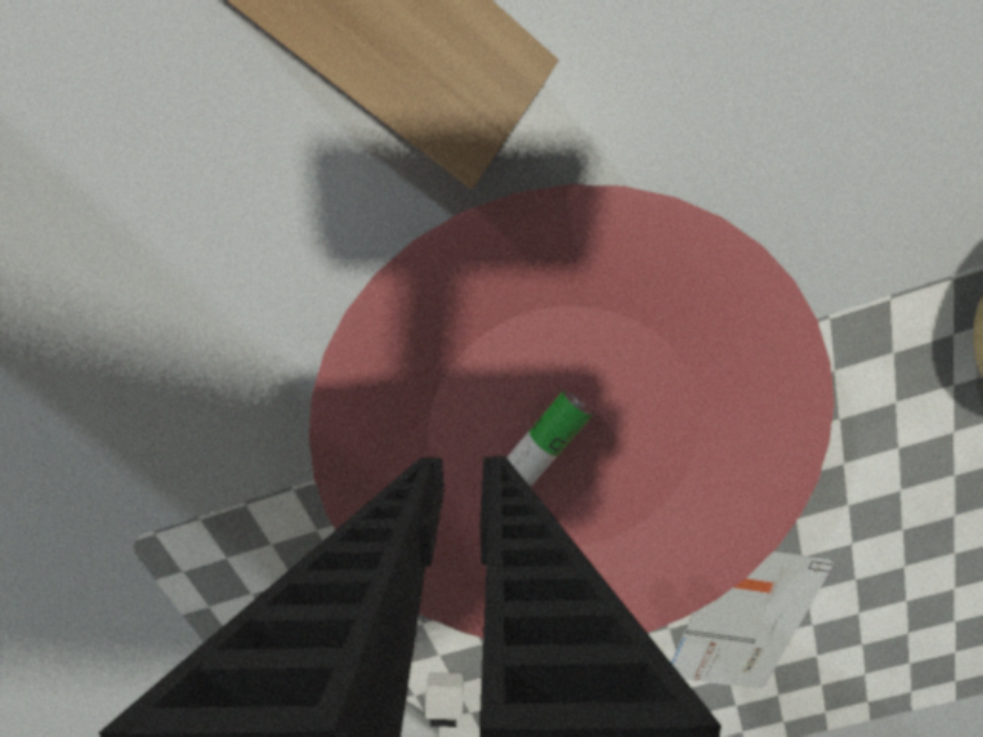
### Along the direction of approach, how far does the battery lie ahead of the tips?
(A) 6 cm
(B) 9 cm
A

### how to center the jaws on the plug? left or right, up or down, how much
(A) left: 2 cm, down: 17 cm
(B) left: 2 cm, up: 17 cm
A

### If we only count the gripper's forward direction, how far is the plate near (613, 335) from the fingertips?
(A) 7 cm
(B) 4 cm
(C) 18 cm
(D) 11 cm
A

